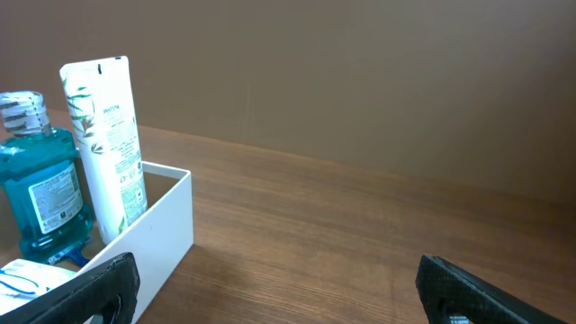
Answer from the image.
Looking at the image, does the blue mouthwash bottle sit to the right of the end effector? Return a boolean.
False

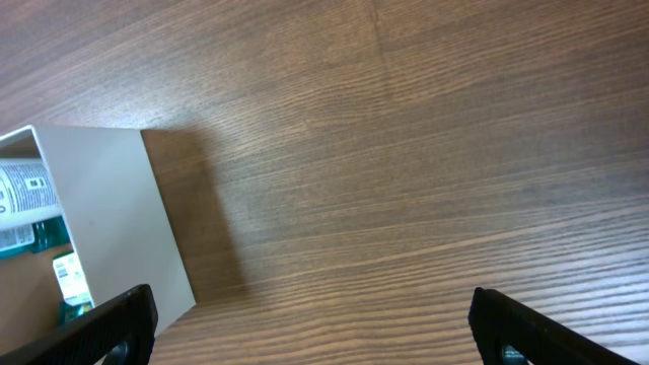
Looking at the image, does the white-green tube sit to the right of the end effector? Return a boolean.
False

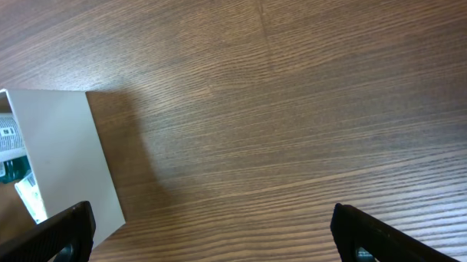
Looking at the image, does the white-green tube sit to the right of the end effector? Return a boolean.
False

